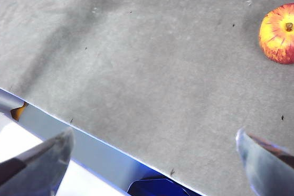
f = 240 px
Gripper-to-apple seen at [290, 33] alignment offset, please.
6.2 in to the right, then 1.3 in up.

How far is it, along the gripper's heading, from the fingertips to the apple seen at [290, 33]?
6.8 in.

